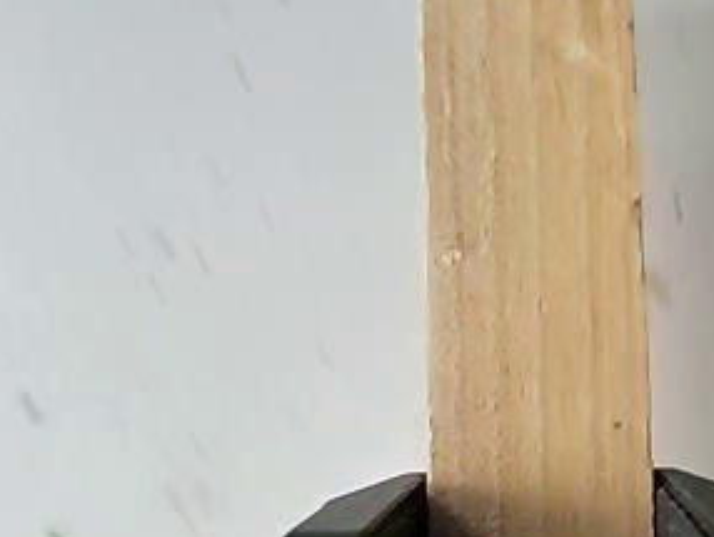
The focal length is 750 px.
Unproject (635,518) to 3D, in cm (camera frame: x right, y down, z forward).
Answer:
(3.2, 2.9, 8.1)

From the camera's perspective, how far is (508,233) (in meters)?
0.098

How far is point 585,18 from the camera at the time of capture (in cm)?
10.6

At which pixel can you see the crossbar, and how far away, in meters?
(533, 168), 0.100 meters

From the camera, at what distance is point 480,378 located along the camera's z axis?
0.305 feet

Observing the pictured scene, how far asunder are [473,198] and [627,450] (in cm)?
3.8

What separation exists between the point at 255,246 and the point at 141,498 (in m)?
0.051

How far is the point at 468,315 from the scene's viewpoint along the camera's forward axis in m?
0.096

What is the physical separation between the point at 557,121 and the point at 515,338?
29mm

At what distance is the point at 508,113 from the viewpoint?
0.339ft

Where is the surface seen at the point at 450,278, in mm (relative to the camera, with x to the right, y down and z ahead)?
(12, 1, 99)

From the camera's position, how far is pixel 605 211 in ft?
0.316

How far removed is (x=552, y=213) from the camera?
98 mm

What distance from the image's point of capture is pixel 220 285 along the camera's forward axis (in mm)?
152
